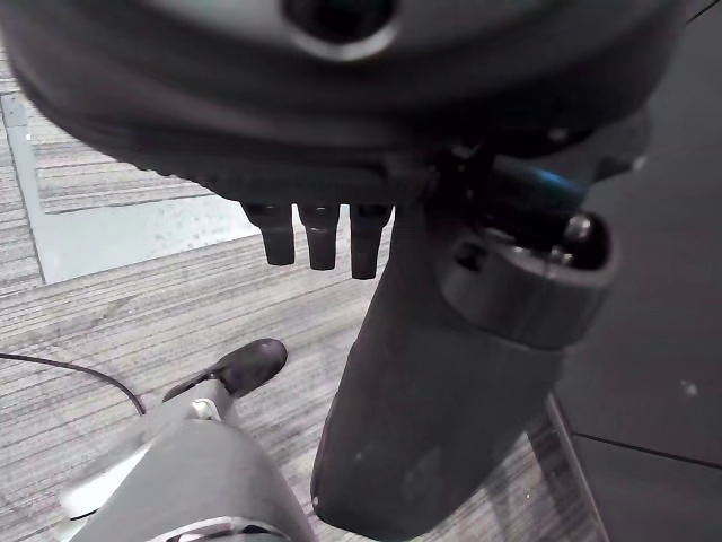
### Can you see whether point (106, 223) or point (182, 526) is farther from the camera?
I'd go with point (106, 223).

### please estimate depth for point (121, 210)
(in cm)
58 cm.

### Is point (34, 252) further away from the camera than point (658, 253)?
Yes.

